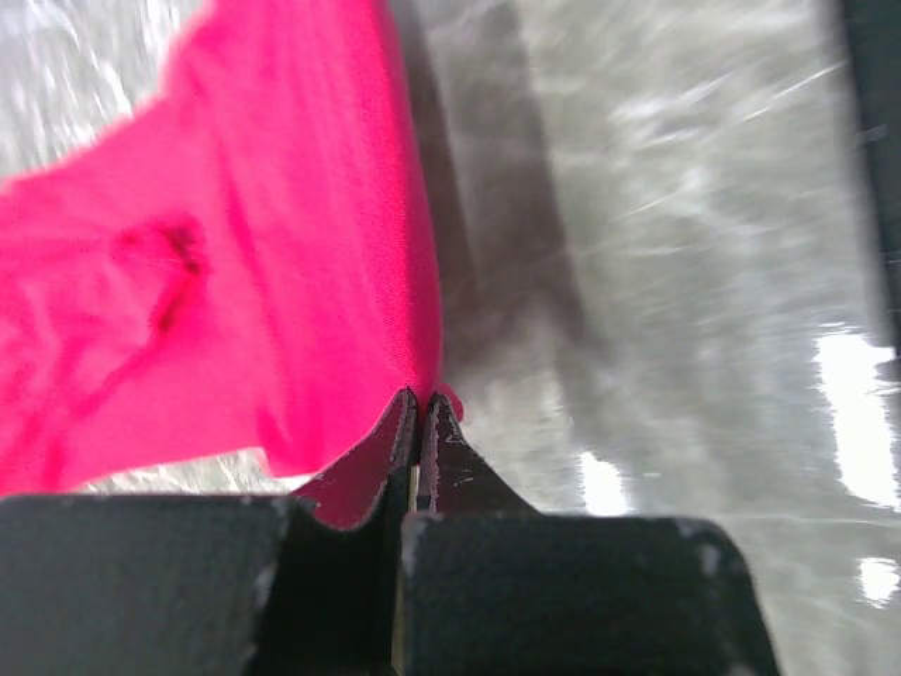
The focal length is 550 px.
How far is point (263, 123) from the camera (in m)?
0.269
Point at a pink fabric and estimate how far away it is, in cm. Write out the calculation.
Pixel: (220, 278)
Opposite edges: (195, 27), (223, 452)
Span in pixels = √((223 - 195)² + (452 - 27)²) = 426 px
True span ≈ 22.2 cm
Depth = focal length × true span / span in pixels = 550 × 22.2 / 426 = 28.7 cm
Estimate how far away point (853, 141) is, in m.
0.181
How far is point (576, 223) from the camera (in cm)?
22.1
